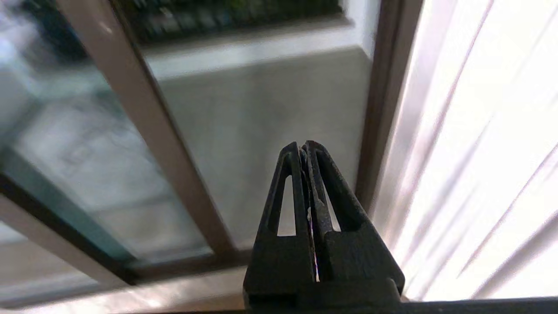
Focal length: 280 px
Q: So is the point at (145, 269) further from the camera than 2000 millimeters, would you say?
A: No.
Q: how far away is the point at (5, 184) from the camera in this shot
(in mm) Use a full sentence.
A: In this image, the depth of the point at (5, 184) is roughly 663 millimeters.
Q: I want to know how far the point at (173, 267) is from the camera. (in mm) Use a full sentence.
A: Measured from the camera, the point at (173, 267) is 1189 millimeters away.
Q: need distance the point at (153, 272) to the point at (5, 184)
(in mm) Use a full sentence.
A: The actual distance between the point at (153, 272) and the point at (5, 184) is close to 696 millimeters.
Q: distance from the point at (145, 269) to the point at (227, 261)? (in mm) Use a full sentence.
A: The real-world distance between the point at (145, 269) and the point at (227, 261) is approximately 357 millimeters.
